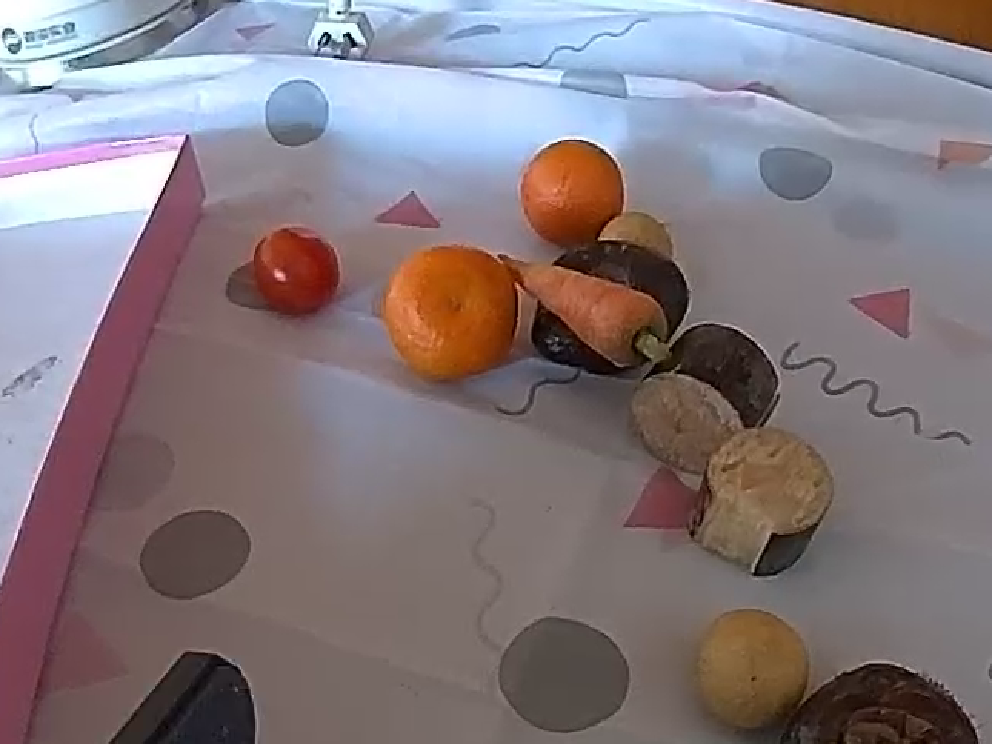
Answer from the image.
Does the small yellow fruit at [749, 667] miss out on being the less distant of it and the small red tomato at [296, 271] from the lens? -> no
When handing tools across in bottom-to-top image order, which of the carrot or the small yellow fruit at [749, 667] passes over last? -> the carrot
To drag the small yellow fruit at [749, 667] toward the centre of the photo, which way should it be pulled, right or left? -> left
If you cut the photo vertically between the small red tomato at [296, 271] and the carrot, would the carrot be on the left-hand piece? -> no
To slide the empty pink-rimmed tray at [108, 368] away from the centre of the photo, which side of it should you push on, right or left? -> right
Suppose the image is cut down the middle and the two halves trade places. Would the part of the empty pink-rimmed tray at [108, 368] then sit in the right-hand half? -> yes
